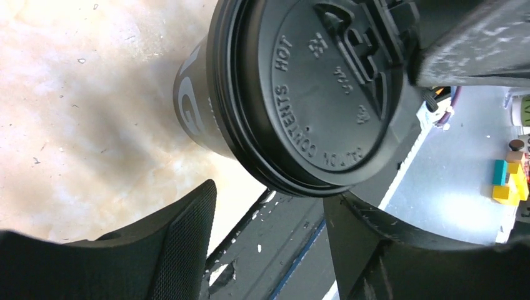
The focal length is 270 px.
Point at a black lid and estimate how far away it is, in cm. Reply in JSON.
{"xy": [310, 90], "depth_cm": 8.2}
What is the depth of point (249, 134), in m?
0.078
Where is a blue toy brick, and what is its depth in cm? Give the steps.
Pixel: (501, 164)
Edges: (499, 185), (501, 160)
Size in pixels = √((501 − 499)² + (185 − 160)²) = 25 px
Real size ≈ 5.0 cm
Distance from the camera = focal length × real size ÷ size in pixels = 270 × 5.0 ÷ 25 = 54.0 cm
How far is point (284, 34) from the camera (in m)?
0.077
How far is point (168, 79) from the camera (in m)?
0.160
